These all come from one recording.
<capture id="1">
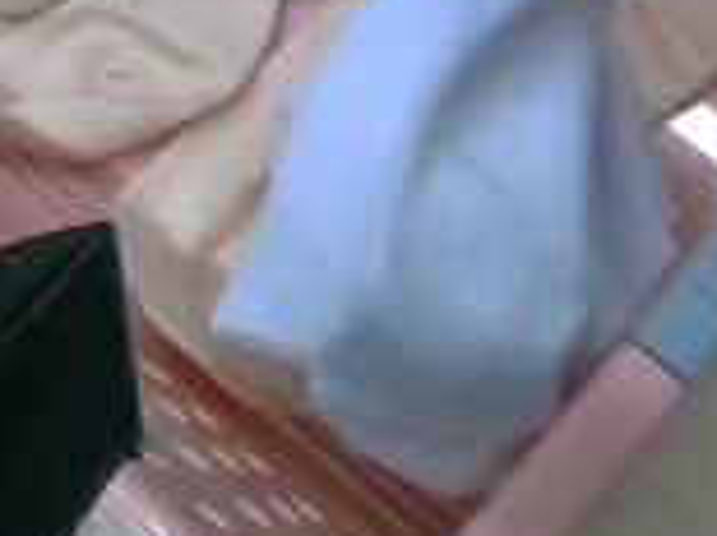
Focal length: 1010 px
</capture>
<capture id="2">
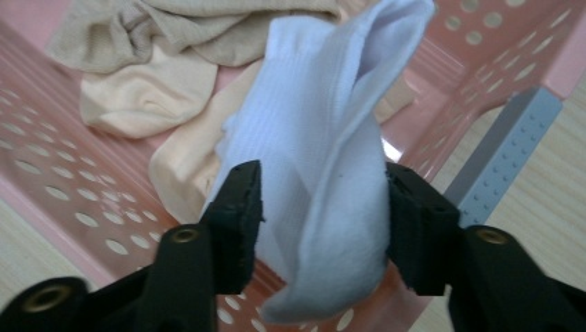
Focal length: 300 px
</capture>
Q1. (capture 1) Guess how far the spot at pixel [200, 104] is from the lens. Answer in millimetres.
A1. 249 mm

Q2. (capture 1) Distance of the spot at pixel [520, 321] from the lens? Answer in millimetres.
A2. 152 mm

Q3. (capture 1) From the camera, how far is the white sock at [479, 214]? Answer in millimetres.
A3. 150 mm

